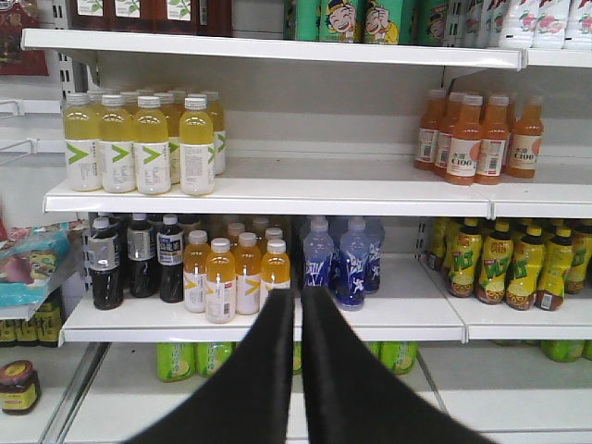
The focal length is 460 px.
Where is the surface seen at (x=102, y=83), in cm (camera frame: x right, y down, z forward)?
(-47.2, -30.6, 114.1)

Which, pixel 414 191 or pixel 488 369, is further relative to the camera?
pixel 488 369

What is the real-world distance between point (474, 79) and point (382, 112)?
24.5cm

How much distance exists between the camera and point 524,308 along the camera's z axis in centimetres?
112.1

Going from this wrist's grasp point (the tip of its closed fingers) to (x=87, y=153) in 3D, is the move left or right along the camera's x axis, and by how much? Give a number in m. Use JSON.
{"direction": "left", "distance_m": 0.394}

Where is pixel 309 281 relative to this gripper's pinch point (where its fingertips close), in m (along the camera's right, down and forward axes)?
(0.036, 0.143, 0.948)

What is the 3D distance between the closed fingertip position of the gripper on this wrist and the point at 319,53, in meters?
0.771

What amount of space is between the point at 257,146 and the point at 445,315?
634 millimetres

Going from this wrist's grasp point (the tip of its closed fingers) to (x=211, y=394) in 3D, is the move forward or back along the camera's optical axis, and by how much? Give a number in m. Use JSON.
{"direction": "back", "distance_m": 0.049}

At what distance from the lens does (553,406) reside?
46.75 inches

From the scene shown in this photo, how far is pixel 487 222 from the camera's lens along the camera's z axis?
1.154 m

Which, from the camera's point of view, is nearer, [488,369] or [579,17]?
[579,17]

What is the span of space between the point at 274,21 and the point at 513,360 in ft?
3.766

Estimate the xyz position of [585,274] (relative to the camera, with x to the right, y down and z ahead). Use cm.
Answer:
(74.6, 17.1, 118.4)

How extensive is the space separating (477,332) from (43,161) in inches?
45.27

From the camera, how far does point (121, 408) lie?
3.702 ft

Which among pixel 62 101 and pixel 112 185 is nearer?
pixel 112 185

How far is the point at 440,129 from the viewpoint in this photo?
1100 mm

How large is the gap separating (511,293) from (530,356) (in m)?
0.373

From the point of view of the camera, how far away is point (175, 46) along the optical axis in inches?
31.68

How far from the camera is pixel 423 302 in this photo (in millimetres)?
1143

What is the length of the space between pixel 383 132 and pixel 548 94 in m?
0.440

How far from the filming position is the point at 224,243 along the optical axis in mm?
987

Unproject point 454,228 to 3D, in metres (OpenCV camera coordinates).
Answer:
(0.406, 0.054, 1.163)

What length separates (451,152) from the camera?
1.051 metres
